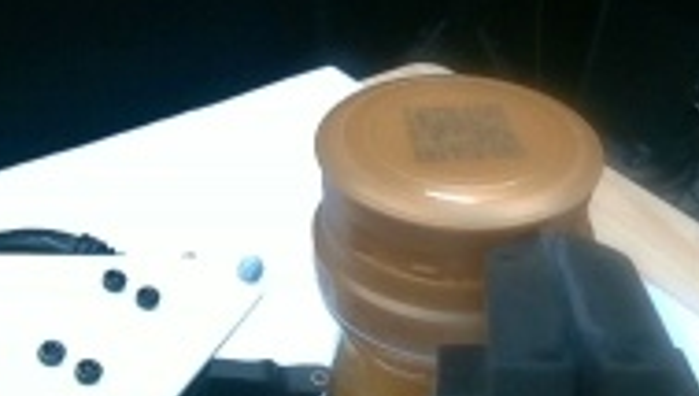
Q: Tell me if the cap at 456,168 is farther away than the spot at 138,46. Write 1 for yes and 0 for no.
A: 0
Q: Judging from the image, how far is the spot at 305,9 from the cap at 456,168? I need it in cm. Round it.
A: 128
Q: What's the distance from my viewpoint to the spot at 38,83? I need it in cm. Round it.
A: 112
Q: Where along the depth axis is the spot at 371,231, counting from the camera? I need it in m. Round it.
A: 0.11
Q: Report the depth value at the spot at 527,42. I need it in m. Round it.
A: 1.51
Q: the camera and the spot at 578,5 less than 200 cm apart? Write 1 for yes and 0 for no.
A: 1
